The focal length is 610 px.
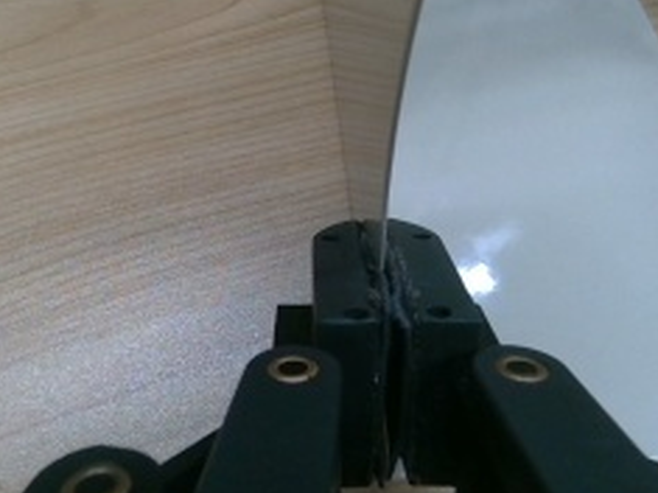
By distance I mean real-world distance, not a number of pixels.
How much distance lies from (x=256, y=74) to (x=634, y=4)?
10.8cm

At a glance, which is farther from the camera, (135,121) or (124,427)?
(135,121)

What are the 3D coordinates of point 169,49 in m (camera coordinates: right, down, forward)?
(-0.040, -0.049, 0.149)

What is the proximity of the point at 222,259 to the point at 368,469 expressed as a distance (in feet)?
0.179

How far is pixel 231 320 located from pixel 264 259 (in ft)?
0.047

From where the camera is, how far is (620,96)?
5.90 inches

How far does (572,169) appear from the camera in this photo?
0.449ft

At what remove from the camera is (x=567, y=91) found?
0.491ft

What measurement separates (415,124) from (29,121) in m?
0.088

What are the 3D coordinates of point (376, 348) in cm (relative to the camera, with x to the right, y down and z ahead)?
(0.6, 1.3, 7.8)

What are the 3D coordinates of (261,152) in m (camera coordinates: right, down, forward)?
(-0.015, -0.021, 0.134)

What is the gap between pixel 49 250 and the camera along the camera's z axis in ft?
0.385

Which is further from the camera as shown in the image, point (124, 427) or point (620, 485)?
point (124, 427)

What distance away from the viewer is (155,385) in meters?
0.106

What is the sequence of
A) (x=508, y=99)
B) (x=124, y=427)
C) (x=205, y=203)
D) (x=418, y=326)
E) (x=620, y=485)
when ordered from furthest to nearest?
(x=508, y=99) > (x=205, y=203) > (x=124, y=427) > (x=418, y=326) > (x=620, y=485)

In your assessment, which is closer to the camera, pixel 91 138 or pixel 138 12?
pixel 91 138

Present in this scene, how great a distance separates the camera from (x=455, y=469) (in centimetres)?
7.6

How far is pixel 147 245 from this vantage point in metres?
0.120

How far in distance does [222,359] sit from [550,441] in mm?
64

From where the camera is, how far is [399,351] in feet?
0.260

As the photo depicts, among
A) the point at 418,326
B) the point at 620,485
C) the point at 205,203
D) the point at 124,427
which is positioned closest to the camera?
the point at 620,485

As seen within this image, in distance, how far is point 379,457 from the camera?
8.0cm

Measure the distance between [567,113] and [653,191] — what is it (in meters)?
0.027
